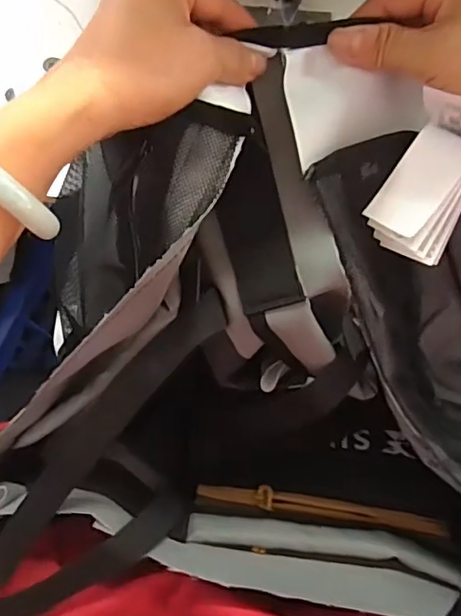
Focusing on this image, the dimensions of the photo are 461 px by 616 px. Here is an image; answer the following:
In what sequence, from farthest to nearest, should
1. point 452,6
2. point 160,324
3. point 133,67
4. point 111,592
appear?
point 111,592
point 160,324
point 452,6
point 133,67

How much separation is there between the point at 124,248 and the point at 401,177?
0.531 feet

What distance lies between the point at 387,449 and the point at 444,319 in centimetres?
17.7

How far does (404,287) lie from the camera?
34.7 cm

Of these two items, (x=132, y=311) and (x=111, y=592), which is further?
(x=111, y=592)

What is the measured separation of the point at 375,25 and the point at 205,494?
1.256ft

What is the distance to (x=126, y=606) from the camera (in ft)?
1.427

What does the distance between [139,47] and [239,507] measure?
37.8 centimetres

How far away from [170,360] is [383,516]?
0.855 ft

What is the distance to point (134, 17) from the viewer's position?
0.243 meters

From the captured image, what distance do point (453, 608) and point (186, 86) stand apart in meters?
0.381

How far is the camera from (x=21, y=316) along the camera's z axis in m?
0.648

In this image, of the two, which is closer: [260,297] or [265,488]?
[260,297]

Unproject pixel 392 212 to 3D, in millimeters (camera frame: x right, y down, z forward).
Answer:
(88, -53, 306)

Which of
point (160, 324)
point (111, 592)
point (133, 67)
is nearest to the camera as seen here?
point (133, 67)

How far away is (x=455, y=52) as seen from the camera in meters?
0.264

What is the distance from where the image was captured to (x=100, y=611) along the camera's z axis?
17.00 inches

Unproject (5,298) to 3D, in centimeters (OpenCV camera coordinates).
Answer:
(-27.3, -1.3, 64.7)

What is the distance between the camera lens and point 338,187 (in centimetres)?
30.0

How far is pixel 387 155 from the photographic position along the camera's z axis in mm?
305

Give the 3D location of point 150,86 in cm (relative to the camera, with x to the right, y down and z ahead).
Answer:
(-3.7, -10.4, 24.7)

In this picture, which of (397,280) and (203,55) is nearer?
(203,55)

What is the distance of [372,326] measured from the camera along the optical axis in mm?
331
